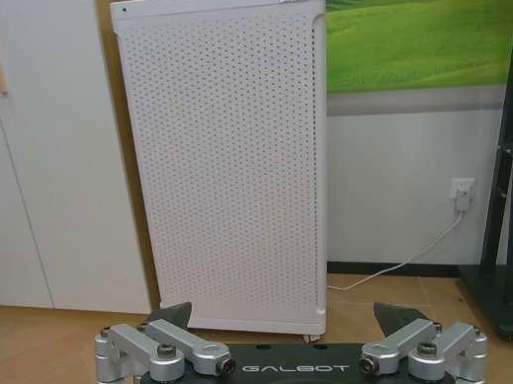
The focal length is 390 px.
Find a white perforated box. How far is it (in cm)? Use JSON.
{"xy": [223, 66], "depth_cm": 100.7}
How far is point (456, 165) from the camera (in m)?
1.487
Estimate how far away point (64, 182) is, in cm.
125.2
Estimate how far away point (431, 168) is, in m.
1.509
